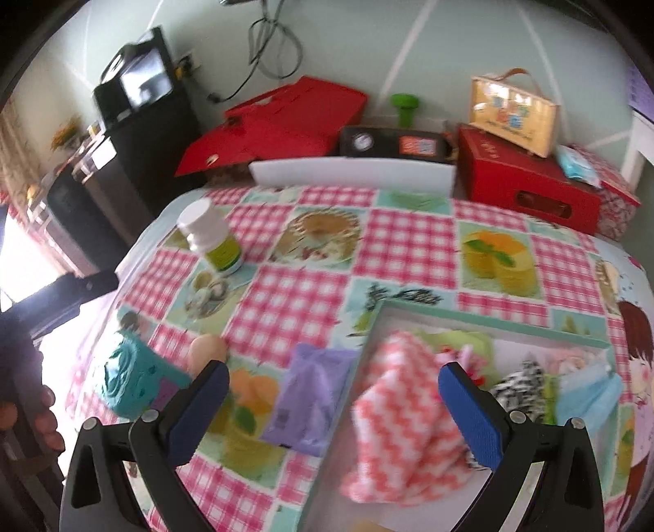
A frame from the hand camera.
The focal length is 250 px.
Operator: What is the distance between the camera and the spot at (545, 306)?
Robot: 0.215 m
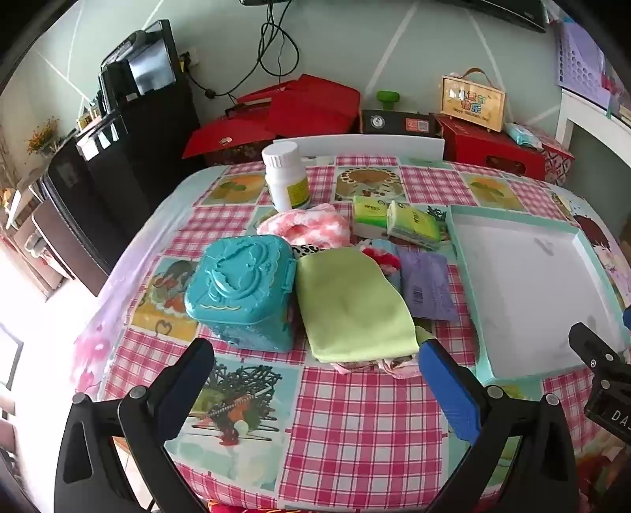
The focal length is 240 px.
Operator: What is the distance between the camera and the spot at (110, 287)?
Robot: 0.301 m
